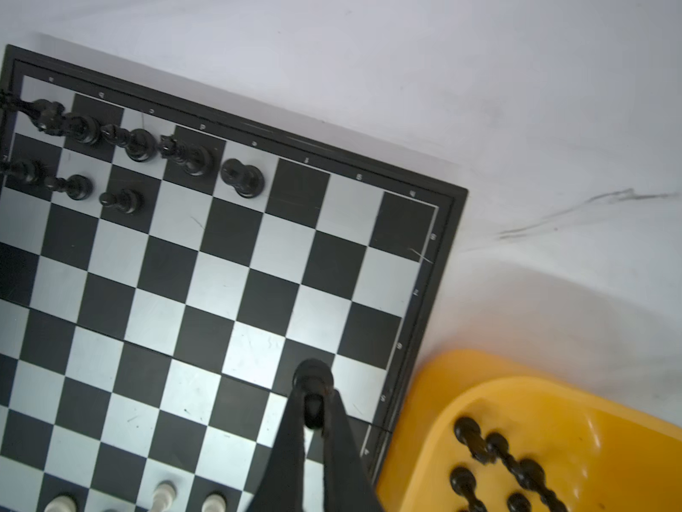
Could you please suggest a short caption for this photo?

Robot gripper over a chessboard

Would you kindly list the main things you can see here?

There is a checkered board, dark and white chess pieces, a yellow container and a dark gripper on a pale surface.

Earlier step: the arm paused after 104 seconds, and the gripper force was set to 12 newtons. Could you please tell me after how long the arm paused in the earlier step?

The arm paused after 104 seconds.

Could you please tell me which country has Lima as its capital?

Lima is the capital of Peru.

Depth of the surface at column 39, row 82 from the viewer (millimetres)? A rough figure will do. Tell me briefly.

That's 166 mm.

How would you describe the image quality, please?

Slightly soft, with fairly even lighting

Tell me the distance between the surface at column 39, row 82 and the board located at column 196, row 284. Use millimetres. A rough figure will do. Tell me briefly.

Just about 165 mm.

